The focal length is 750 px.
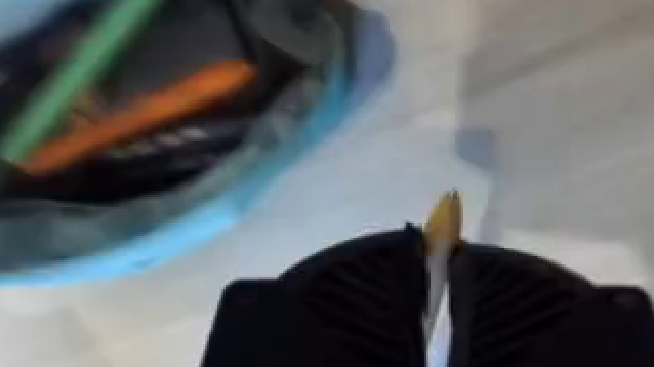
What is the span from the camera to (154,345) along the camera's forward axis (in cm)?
39.6

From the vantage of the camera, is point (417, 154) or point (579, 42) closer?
point (579, 42)

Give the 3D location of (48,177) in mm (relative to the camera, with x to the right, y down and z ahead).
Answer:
(-112, -2, 325)

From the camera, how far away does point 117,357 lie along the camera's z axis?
0.409 m

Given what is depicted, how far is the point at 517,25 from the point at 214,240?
0.173 meters

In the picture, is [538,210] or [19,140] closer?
[538,210]

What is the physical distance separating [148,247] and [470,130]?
0.412 ft

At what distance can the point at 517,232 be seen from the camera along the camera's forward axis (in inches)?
11.71

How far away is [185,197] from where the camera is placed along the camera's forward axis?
267 mm

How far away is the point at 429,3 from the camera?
277mm

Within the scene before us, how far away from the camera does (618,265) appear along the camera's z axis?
0.286 m

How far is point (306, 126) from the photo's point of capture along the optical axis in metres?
0.257

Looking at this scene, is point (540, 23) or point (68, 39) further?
point (68, 39)

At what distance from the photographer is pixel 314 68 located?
0.822 ft

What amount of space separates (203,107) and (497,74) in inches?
4.41

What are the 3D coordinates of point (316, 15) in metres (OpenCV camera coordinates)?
(-0.003, -0.058, 0.262)

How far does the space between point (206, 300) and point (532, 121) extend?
18.3cm

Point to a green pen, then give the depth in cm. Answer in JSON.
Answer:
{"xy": [76, 74], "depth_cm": 30.3}
